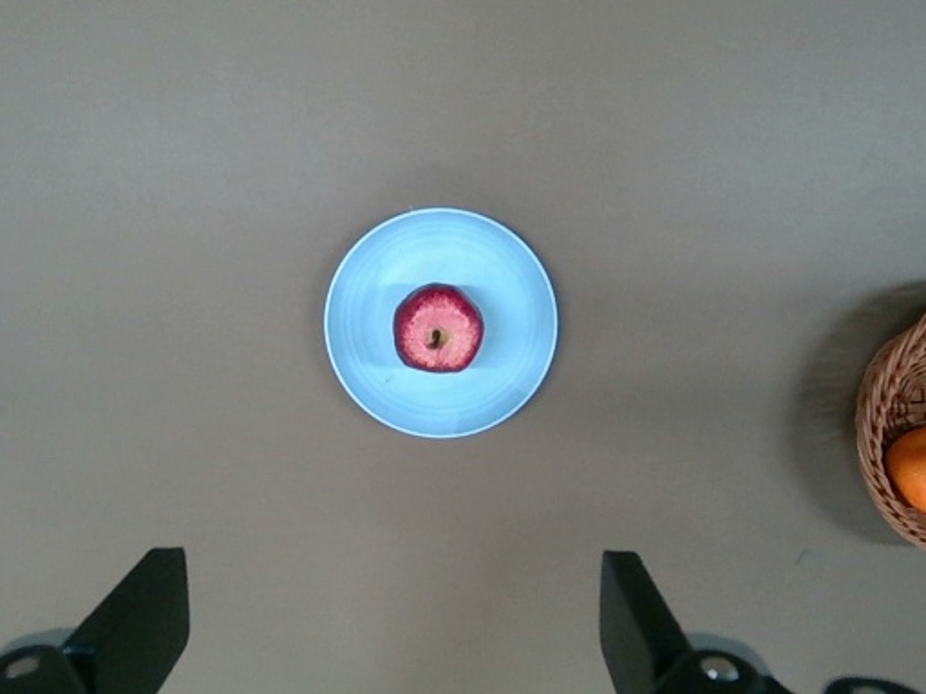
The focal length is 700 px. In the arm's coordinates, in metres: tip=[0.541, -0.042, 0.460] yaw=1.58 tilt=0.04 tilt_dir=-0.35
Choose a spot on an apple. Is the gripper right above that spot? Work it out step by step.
Apple: at (438, 324)
Going straight down, the gripper lands at: (432, 345)
Offset right in the picture ~ 0.005 m
Offset up in the picture ~ 0.016 m
Picture right, in the arm's axes = (cos(yaw), sin(yaw)) = (cos(1.58), sin(1.58)) = (-0.009, 1.000)
Picture up, in the arm's axes = (-sin(yaw), cos(yaw)) = (-1.000, -0.009)
Move = offset right * picture right + offset up * picture up = 0.005 * (-0.009, 1.000) + 0.016 * (-1.000, -0.009) = (-0.016, 0.005) m
Goal = tip + move = (0.541, -0.042) + (-0.016, 0.005) = (0.525, -0.037) m
Distance to move = sqrt((-0.016)**2 + 0.005**2) = 0.017 m
Lined up (within 0.02 m)? 0.017 < 0.02, so yes
